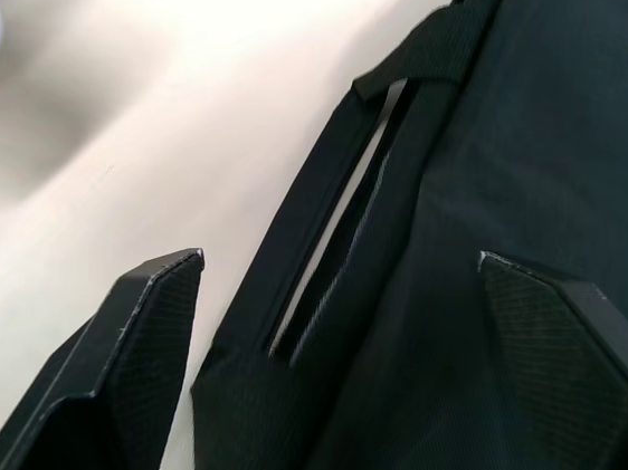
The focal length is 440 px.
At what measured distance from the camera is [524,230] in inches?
4.67

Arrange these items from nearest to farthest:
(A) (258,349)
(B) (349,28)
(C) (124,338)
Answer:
(C) (124,338)
(A) (258,349)
(B) (349,28)

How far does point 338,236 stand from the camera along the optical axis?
143mm

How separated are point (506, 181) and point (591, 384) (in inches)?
2.80

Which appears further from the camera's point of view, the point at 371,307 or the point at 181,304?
the point at 371,307

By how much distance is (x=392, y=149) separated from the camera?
0.14 m

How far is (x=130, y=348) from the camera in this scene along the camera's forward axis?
0.06 m

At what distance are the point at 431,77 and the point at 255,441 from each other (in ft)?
0.39

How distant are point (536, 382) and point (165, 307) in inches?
2.63

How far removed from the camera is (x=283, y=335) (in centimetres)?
12.0

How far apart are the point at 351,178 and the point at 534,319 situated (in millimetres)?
82

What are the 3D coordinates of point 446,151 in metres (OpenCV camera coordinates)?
(0.040, -0.025, 0.132)

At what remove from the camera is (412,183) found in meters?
0.13

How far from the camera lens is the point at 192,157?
5.76 inches

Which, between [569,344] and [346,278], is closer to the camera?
[569,344]

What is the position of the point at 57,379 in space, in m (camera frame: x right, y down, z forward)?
(-0.035, 0.020, 0.058)

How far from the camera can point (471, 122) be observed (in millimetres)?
137

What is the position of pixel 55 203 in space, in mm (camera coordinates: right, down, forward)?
(-82, -10, 135)

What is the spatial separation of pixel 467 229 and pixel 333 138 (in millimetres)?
59

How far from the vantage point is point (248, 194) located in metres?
0.14

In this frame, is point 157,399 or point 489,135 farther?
point 489,135

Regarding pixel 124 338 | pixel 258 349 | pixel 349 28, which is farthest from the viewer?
pixel 349 28
